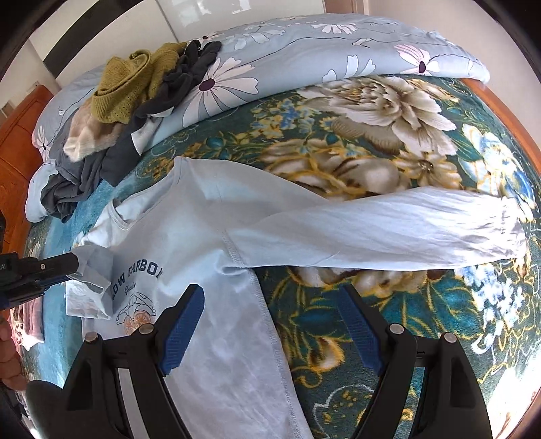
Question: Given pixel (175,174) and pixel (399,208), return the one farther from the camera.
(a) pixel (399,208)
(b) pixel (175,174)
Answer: (b) pixel (175,174)

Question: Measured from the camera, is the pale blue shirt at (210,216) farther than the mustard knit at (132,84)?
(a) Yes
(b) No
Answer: (b) No

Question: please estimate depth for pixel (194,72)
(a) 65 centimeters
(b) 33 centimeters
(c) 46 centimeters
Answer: (b) 33 centimeters

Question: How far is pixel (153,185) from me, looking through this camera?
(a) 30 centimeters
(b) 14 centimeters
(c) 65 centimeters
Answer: (a) 30 centimeters

